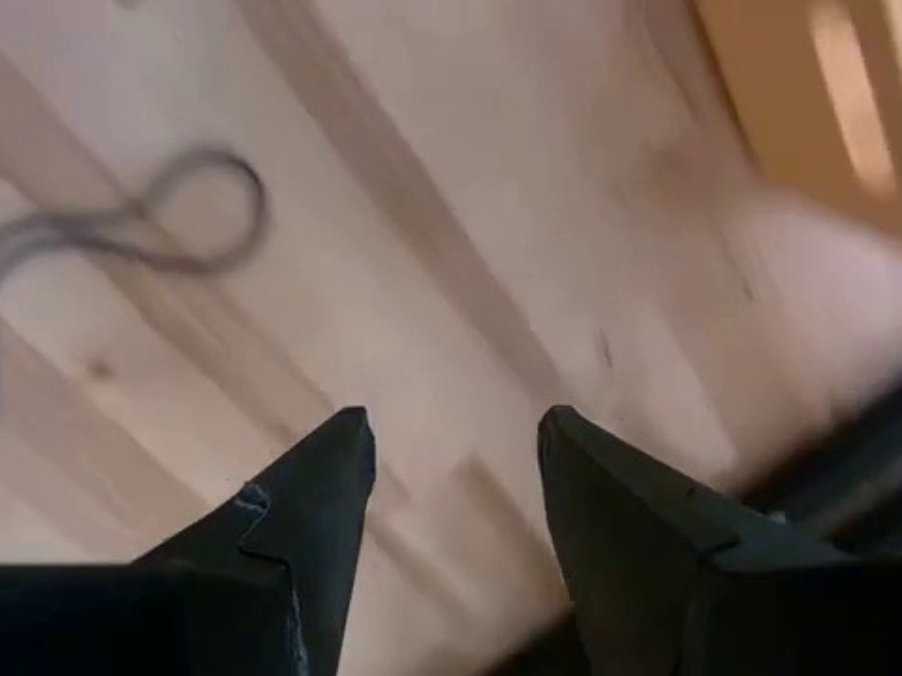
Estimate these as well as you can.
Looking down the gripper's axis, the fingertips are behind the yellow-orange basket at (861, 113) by 6.1 cm.
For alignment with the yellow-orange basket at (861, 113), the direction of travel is right.
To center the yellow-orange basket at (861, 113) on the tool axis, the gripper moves 10.0 cm to the right and 5.4 cm up.
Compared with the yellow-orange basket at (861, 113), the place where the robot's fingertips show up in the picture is lower.
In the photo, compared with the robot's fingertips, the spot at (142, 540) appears lower.
